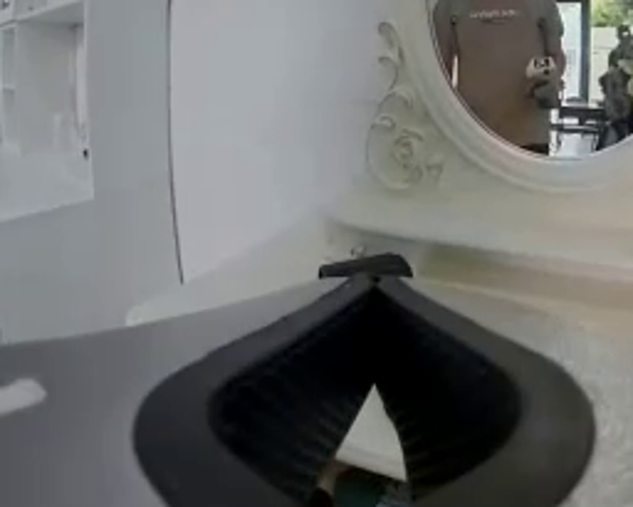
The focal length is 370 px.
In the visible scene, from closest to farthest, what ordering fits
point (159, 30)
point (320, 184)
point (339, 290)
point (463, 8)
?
point (339, 290)
point (463, 8)
point (320, 184)
point (159, 30)

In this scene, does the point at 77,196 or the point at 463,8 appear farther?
the point at 77,196

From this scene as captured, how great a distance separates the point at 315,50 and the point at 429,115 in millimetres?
269

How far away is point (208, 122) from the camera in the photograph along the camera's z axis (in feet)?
2.96

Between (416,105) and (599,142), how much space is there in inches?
11.97

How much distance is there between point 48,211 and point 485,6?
3.331 ft

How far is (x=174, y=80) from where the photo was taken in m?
0.93

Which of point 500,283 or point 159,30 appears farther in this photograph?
point 159,30

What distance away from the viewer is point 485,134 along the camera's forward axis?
1.753 feet

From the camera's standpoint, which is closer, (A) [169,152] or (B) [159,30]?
(B) [159,30]

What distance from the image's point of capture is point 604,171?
0.46m

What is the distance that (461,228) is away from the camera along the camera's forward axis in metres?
0.54

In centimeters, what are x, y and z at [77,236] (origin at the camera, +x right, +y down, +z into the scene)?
(-58.7, -0.6, 90.2)

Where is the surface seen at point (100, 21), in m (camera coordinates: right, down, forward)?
(-0.545, -0.497, 0.728)

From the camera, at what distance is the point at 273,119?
77.6 cm

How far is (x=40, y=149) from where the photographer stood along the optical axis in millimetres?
1247

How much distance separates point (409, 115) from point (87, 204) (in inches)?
31.37

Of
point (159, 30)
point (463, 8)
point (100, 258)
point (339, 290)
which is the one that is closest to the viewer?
point (339, 290)

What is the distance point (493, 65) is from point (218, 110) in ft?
2.13

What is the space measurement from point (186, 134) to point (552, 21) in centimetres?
90.5

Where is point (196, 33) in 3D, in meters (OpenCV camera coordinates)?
(-0.324, -0.523, 0.820)

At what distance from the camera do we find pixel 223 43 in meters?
0.78

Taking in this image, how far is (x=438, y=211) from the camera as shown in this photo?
0.60 meters
